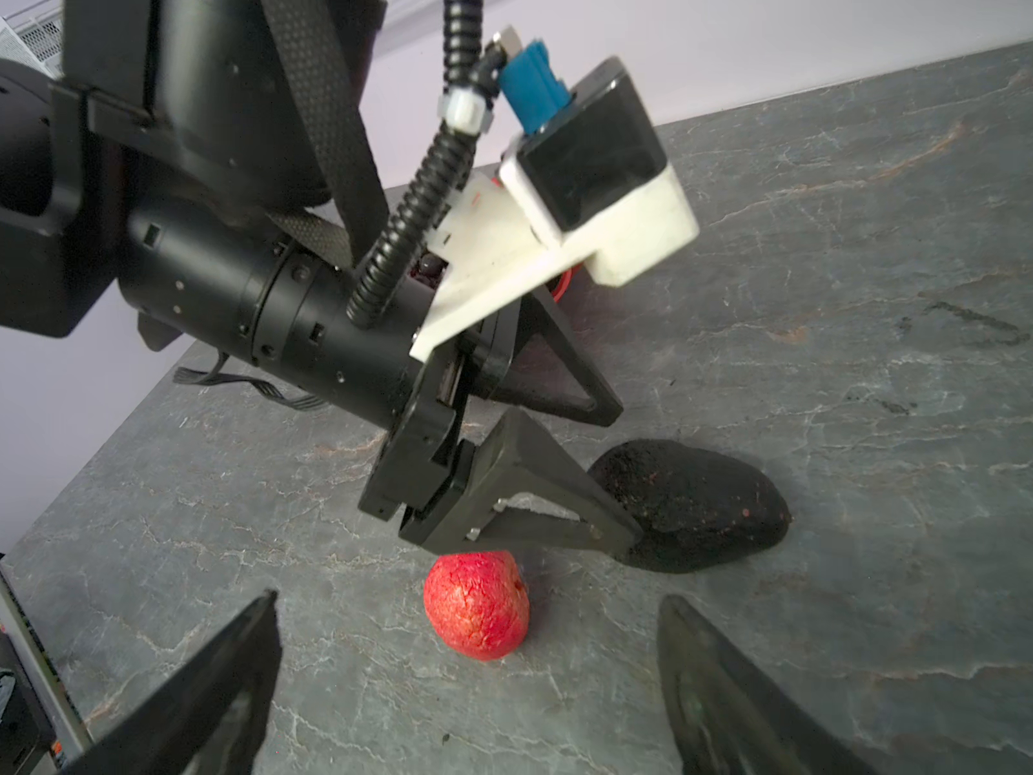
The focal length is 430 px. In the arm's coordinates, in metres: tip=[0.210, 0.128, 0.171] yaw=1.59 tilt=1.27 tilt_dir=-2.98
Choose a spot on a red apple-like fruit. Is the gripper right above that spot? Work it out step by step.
Red apple-like fruit: at (474, 588)
Going straight down, the gripper lands at: (607, 727)
Error right in the image ≈ -0.042 m
Error up in the image ≈ 0.047 m
Image right, in the arm's axes = (cos(yaw), sin(yaw)) = (cos(1.59), sin(1.59)) = (-0.019, 1.000)
Image up, in the arm's axes = (-sin(yaw), cos(yaw)) = (-1.000, -0.019)
Move = error right × image right + error up × image up = -0.042 × (-0.019, 1.000) + 0.047 × (-1.000, -0.019) = (-0.046, -0.043) m
Goal = tip + move = (0.210, 0.128) + (-0.046, -0.043) = (0.164, 0.085) m
Distance to move = √((-0.046)² + (-0.043)²) = 0.063 m
Lined up (within 0.02 m)? 0.063 ≥ 0.02, so no
